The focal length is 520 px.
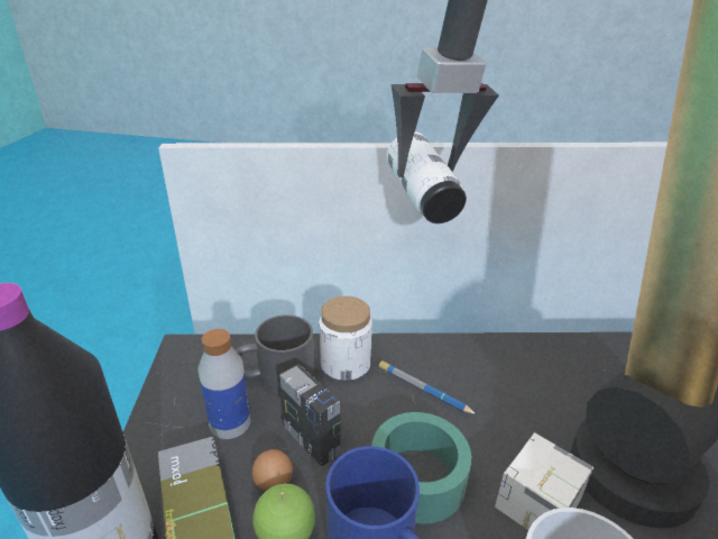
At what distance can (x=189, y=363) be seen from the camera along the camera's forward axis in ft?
2.350

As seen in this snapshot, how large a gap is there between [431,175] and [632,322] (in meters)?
0.584

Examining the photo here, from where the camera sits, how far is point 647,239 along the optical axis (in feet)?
2.939

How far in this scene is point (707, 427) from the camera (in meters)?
0.481

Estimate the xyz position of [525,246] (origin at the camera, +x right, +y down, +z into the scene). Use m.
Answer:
(0.280, -0.039, 0.894)

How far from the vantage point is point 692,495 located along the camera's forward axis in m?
0.526

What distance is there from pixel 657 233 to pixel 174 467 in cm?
50.5

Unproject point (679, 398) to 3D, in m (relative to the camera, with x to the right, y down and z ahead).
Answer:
(0.287, 0.115, 0.479)

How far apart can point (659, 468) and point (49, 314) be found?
2.076 metres

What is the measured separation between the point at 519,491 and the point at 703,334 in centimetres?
21.8

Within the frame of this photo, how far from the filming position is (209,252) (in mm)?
877

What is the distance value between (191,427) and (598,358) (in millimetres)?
553

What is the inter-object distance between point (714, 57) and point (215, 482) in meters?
0.549

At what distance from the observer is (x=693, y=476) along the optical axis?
1.787 ft

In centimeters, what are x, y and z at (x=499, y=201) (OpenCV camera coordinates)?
(22.5, -10.9, 84.7)

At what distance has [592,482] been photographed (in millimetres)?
550

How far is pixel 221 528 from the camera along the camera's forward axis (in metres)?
0.479

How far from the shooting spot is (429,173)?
2.135ft

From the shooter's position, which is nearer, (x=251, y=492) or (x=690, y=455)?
(x=690, y=455)
